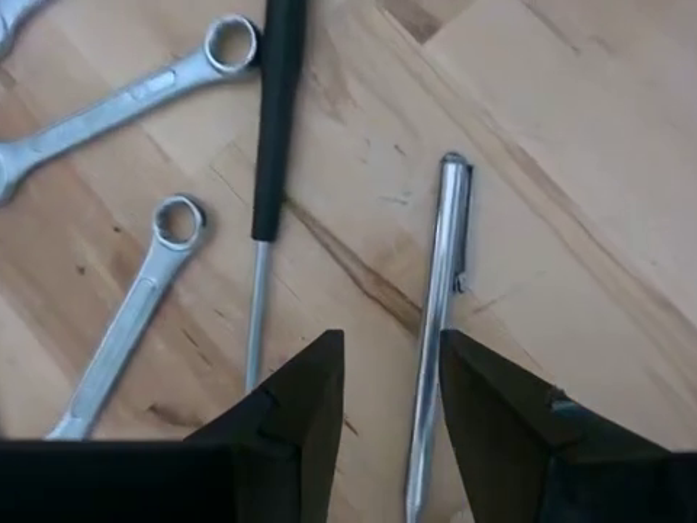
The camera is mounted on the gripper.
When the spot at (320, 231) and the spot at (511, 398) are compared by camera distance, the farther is the spot at (320, 231).
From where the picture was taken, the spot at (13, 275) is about 6.8 inches away.
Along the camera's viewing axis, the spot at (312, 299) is 6.2 inches out.
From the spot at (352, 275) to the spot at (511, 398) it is 3.5 inches.
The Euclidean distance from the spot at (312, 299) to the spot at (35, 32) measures 5.8 inches.
